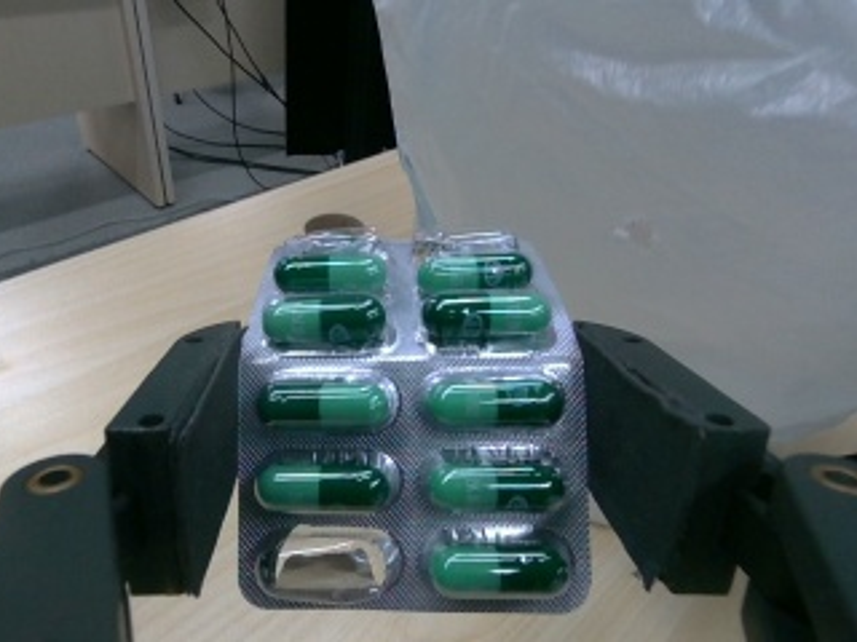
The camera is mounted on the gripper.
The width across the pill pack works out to 0.053 meters.
